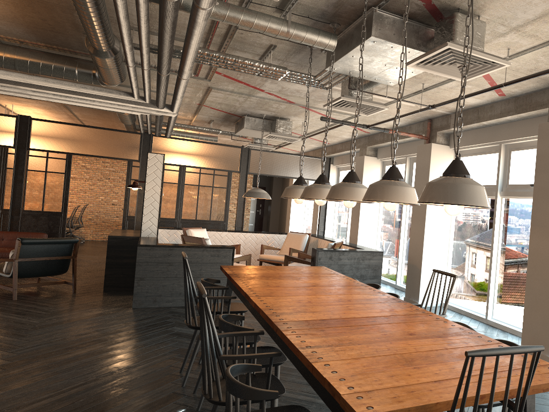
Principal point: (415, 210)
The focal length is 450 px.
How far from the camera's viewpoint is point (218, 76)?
232 inches

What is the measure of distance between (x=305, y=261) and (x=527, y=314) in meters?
3.93

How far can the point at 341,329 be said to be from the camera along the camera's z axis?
2642 mm

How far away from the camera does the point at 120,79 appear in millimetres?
5204

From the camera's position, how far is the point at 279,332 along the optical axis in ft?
8.29

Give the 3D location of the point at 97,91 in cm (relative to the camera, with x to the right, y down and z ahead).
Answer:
(-406, -151, 567)

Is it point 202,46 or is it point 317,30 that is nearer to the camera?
point 317,30

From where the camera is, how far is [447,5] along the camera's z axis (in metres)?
3.39

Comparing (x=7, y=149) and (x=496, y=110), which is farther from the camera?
(x=7, y=149)

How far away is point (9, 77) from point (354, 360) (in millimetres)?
5947

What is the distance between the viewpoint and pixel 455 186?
6.64 ft

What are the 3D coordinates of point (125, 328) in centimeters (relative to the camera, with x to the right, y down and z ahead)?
(-319, 129, 489)

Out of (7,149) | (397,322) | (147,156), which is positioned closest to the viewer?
(397,322)

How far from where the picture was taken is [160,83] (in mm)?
4914

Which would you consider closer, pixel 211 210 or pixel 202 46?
pixel 202 46

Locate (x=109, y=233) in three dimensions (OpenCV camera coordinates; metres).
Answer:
(-8.95, 0.66, 13.02)

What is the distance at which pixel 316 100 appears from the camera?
267 inches

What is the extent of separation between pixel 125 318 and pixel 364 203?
5222mm

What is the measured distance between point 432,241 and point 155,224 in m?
4.31

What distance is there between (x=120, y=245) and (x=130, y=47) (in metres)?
3.92

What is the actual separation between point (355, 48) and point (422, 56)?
0.67 metres

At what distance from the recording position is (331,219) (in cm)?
1227

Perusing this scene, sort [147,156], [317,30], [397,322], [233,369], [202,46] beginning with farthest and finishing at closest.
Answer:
[147,156] > [202,46] > [317,30] > [397,322] > [233,369]
